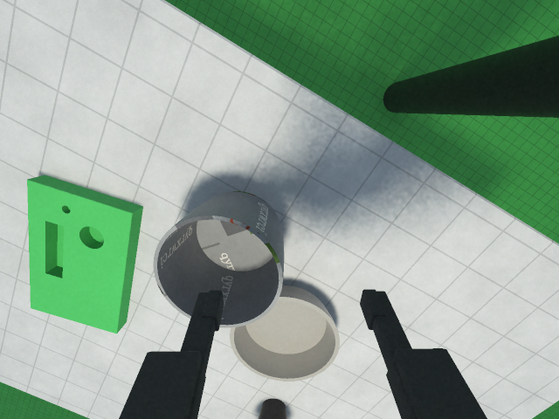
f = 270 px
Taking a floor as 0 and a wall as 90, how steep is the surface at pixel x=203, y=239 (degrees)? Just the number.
1

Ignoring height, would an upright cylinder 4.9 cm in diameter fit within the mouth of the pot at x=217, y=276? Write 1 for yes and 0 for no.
1

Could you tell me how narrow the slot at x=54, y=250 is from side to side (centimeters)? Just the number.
1.9

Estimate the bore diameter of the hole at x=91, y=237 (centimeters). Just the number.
2.6

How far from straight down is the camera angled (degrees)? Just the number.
21

